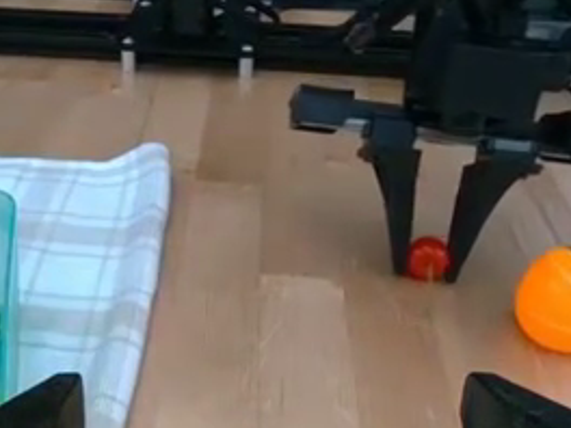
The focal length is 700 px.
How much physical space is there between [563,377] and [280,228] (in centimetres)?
18.4

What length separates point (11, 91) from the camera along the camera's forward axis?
58.0 cm

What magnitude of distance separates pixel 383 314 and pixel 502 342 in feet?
0.207

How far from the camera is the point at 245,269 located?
410 mm

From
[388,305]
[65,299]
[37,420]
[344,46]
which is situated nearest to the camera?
[37,420]

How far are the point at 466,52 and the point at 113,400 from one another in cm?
23.6

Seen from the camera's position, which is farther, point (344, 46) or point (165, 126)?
point (344, 46)

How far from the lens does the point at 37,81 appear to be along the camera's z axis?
60.1 centimetres

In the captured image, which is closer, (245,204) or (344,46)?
(245,204)

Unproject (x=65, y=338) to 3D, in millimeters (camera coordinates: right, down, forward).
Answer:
(-111, 63, 341)

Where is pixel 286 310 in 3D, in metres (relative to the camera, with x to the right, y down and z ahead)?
(0.000, 0.053, 0.384)

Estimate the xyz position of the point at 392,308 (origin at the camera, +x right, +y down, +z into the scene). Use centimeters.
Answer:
(5.8, 5.3, 39.6)

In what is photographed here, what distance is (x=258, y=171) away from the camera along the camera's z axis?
50.8 centimetres

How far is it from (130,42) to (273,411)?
1.386ft

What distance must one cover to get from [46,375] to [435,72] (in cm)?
25.0

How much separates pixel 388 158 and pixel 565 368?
14.4 centimetres

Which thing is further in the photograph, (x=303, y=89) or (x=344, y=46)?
(x=344, y=46)

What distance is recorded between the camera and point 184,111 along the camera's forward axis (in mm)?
578

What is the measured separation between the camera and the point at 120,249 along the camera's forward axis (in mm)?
404

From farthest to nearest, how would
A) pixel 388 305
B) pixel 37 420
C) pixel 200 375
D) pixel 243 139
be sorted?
pixel 243 139, pixel 388 305, pixel 200 375, pixel 37 420

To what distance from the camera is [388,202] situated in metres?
0.414

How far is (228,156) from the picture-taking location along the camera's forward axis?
0.522 m

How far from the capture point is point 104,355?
32.7 cm
